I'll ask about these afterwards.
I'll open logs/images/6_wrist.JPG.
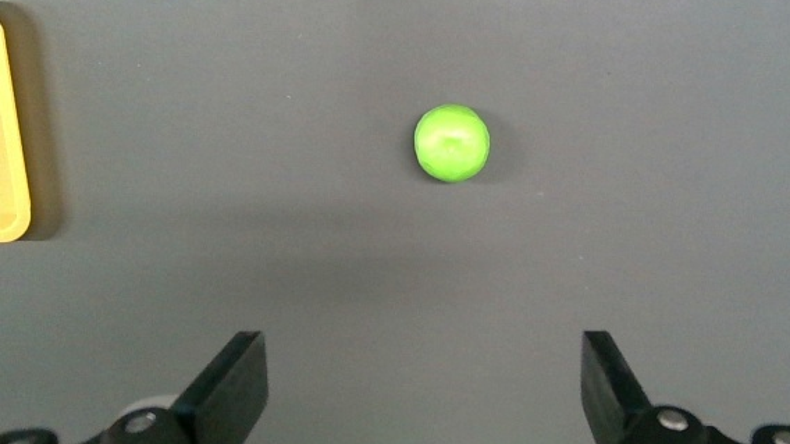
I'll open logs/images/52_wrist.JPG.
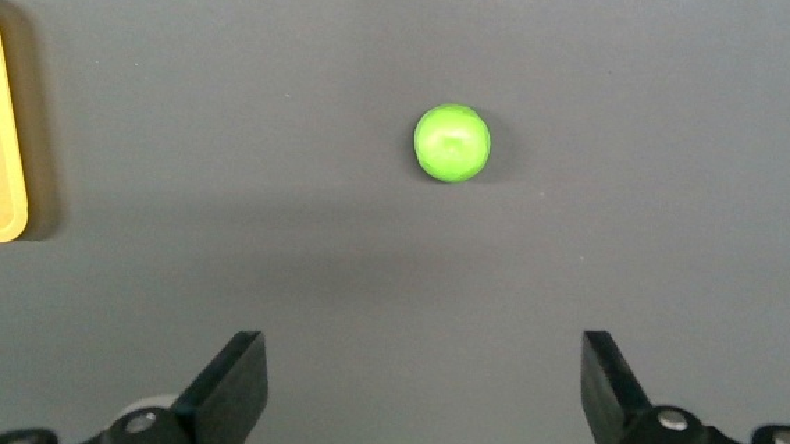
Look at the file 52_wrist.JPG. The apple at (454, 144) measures 76mm across.
